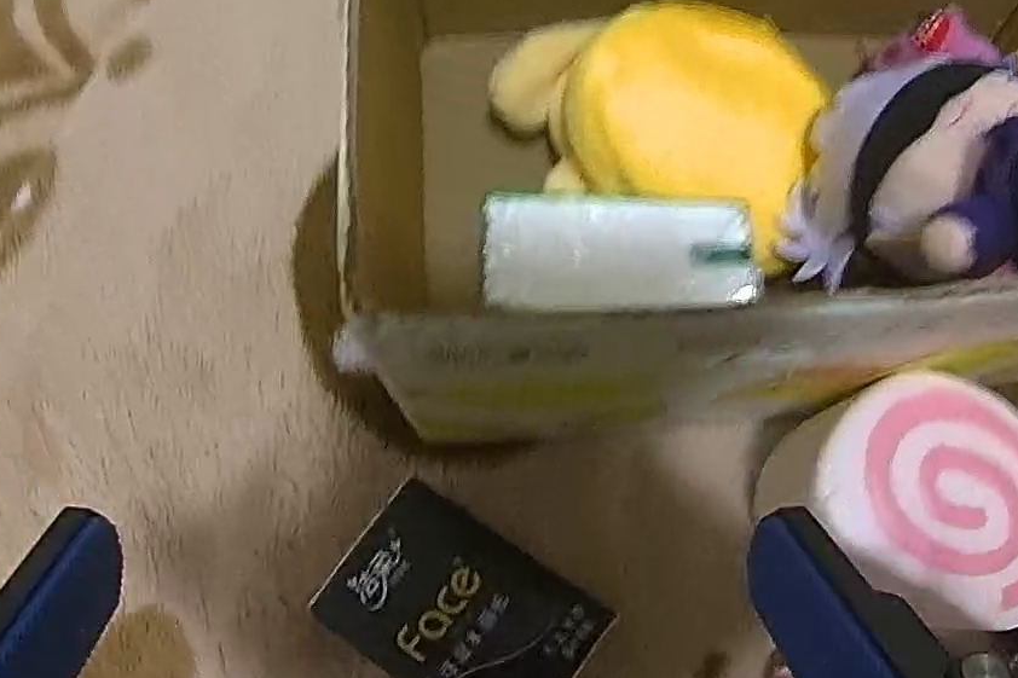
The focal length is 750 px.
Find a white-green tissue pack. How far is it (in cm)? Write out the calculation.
Location: (615, 251)
Opposite edges: (483, 253), (750, 253)
Span in pixels = 750 - 483 = 267 px
Real span: about 5.3 cm
Distance = focal length * real span / span in pixels = 750 * 5.3 / 267 = 14.9 cm
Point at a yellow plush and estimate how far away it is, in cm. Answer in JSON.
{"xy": [675, 104], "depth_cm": 18.5}
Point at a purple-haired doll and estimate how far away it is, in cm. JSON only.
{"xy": [979, 183], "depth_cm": 12.7}
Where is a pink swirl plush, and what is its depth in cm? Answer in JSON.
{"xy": [947, 497], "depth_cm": 14.0}
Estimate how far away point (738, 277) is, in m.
0.137
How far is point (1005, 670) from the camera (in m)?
0.062
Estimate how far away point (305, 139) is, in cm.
26.0
